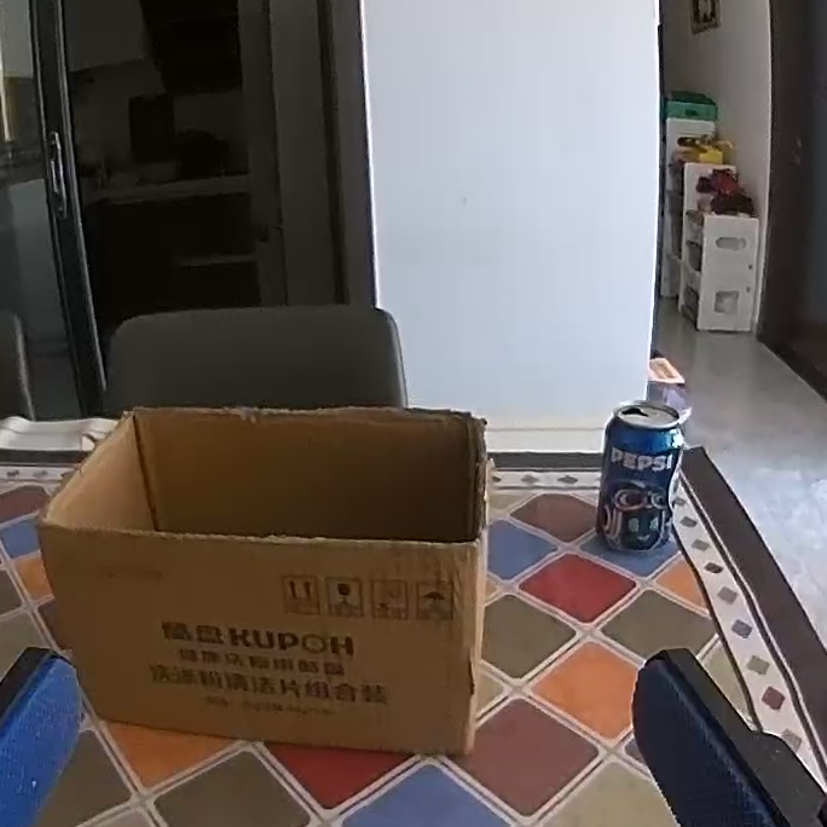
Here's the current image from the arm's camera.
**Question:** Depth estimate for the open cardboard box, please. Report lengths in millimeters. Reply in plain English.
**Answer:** 345 mm.

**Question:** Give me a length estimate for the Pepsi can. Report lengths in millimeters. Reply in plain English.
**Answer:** Best guess, 116 mm.

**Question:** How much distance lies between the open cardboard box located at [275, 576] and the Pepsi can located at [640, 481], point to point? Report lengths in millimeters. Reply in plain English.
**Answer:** 312 mm

